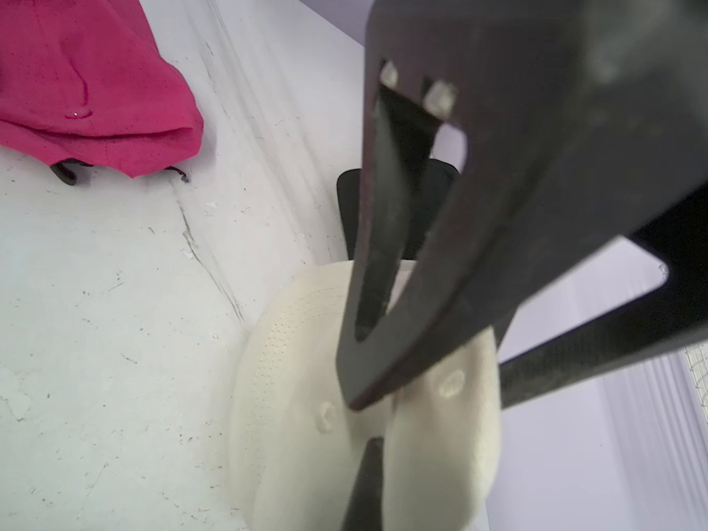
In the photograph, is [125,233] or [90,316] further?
[125,233]

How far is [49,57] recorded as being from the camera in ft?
0.97

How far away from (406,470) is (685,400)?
51.0cm

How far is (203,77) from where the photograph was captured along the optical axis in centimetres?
40.5

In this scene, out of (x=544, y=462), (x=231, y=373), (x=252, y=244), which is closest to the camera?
(x=231, y=373)

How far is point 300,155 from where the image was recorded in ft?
1.54

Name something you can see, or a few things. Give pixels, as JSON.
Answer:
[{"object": "cap", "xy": [284, 384]}]

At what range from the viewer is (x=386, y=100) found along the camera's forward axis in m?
0.07

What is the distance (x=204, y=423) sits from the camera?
32.4cm

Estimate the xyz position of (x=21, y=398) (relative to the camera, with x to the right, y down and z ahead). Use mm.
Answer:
(-220, 83, 261)

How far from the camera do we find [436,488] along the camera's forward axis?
0.07 meters

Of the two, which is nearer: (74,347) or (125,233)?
(74,347)

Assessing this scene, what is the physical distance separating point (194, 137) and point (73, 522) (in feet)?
0.93

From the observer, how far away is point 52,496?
0.26 metres

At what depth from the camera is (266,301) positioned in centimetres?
38.8

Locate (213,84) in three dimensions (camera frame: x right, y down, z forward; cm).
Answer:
(-15.6, -19.2, 41.0)

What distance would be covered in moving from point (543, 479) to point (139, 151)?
631mm

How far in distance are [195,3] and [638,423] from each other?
72.6 centimetres
